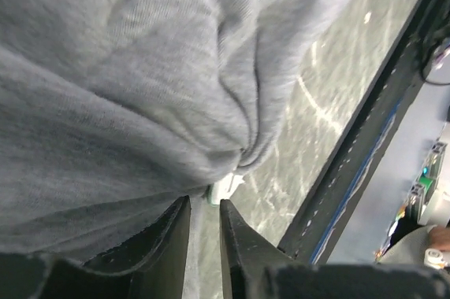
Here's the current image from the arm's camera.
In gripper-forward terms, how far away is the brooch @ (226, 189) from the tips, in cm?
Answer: 1.7 centimeters
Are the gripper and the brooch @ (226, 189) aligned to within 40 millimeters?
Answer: yes
